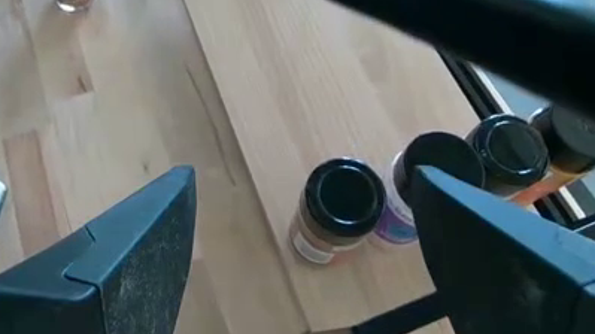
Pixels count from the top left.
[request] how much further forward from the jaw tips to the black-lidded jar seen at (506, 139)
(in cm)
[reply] approx. 15.8 cm
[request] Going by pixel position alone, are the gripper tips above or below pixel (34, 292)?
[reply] above
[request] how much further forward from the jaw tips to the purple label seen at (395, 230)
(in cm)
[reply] approx. 16.3 cm
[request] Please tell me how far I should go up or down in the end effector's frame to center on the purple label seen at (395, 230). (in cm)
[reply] 12.7 cm down
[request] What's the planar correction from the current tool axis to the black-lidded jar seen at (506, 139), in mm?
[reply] 131 mm right, 62 mm down
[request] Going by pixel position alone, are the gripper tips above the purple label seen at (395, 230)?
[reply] yes
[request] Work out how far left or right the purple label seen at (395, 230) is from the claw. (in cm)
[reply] 7.4 cm right
